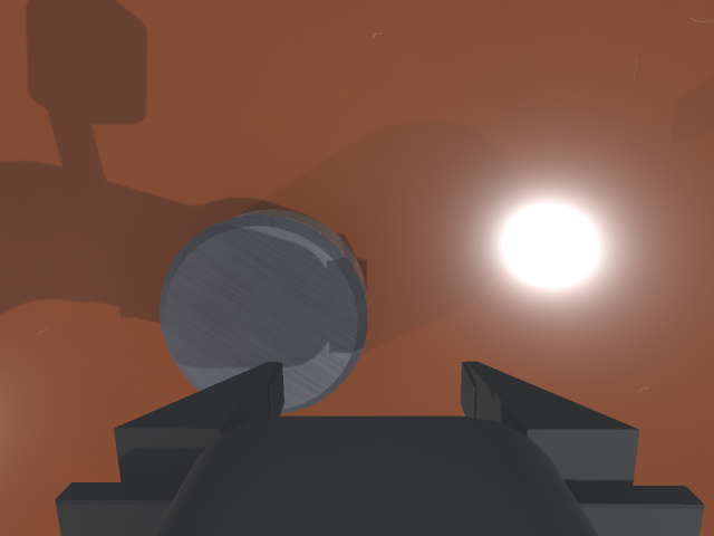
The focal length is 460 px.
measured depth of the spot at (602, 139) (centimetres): 20.1
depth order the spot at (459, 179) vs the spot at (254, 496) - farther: spot at (459, 179)
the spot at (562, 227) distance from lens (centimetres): 20.8
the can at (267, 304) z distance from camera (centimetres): 18.1
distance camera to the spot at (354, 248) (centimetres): 21.1
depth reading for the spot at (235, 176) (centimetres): 20.6
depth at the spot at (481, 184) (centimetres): 20.5
